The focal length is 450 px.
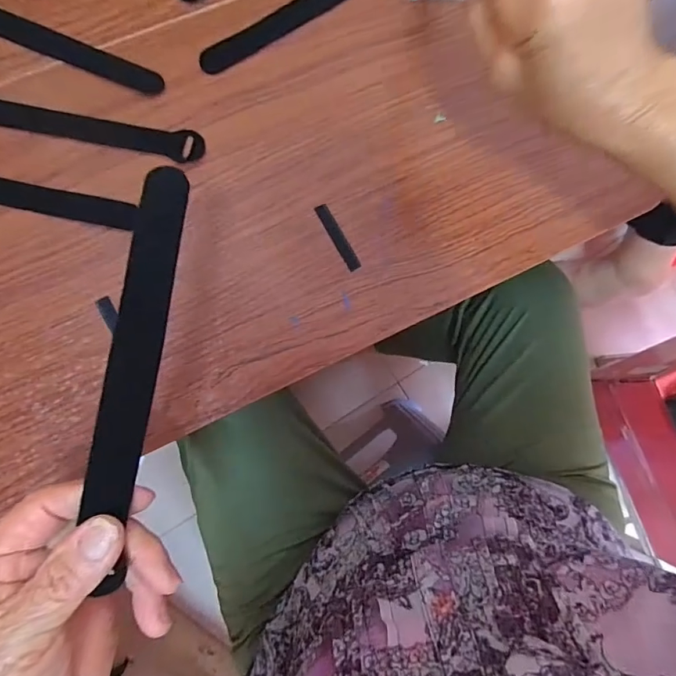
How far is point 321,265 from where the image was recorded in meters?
0.33

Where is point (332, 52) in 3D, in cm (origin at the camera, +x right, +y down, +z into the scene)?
(-0.4, -22.6, 35.5)

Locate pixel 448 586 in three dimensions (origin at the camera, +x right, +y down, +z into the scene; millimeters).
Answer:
(65, 147, 264)

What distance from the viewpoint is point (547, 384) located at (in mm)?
460

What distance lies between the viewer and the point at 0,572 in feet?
0.60

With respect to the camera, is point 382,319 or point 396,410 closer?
point 382,319

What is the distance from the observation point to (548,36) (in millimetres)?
201

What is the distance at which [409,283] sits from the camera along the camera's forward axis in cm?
33.2

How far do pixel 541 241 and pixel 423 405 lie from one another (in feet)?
1.75

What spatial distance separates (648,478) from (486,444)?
30.7 centimetres

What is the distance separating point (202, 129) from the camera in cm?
33.4

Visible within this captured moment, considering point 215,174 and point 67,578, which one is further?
point 215,174

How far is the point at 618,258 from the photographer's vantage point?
77.9 cm

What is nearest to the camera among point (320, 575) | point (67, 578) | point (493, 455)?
point (67, 578)

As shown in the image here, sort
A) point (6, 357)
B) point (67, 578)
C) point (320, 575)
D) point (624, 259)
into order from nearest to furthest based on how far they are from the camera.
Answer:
point (67, 578) < point (6, 357) < point (320, 575) < point (624, 259)

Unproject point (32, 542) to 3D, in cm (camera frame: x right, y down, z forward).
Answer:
(-13.1, 8.7, 19.1)

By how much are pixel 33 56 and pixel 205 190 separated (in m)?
0.17

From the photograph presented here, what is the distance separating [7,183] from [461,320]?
17.37 inches

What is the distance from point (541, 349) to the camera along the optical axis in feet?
1.51

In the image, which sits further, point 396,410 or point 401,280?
point 396,410

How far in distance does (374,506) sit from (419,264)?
0.677ft

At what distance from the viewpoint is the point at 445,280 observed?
0.34m

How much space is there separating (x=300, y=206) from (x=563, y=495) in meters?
0.35
